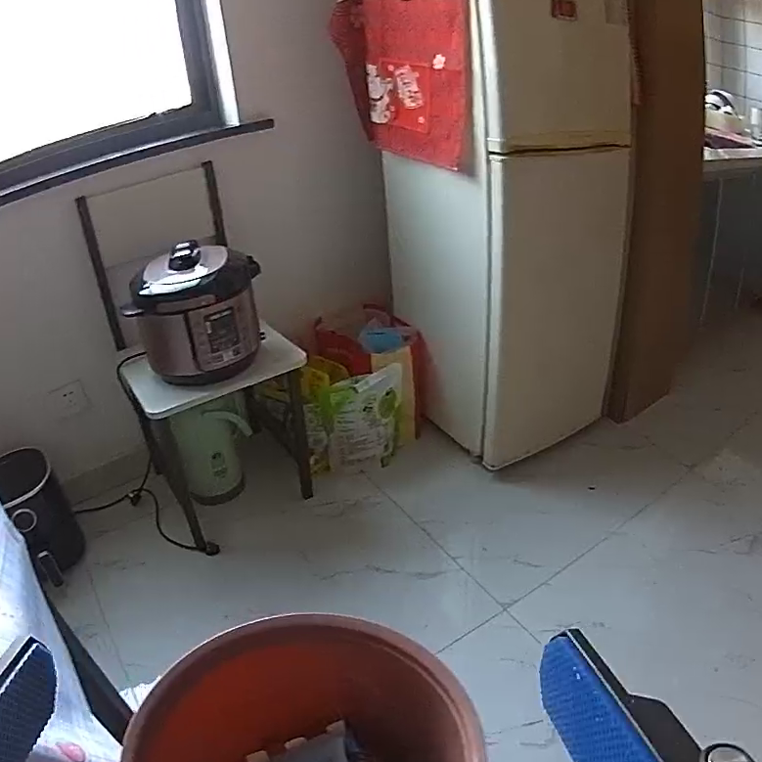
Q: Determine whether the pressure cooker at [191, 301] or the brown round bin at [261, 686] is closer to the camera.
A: brown round bin
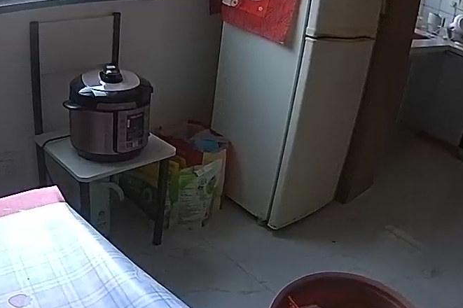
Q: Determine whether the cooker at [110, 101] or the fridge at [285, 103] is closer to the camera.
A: cooker
